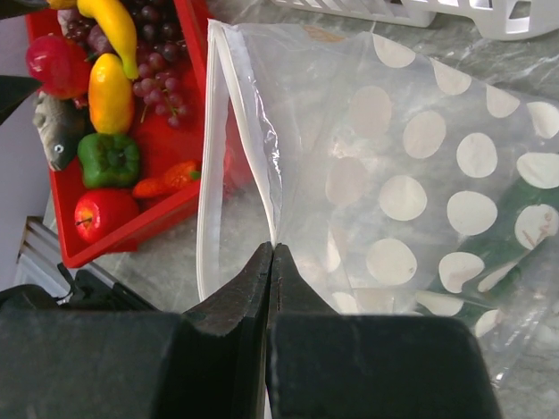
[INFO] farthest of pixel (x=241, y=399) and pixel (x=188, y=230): pixel (x=188, y=230)
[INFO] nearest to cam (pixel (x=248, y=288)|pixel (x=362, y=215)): pixel (x=248, y=288)
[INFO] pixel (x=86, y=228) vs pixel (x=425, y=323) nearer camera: pixel (x=425, y=323)
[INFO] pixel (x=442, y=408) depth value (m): 0.028
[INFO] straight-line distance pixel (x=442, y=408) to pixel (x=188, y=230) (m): 0.437
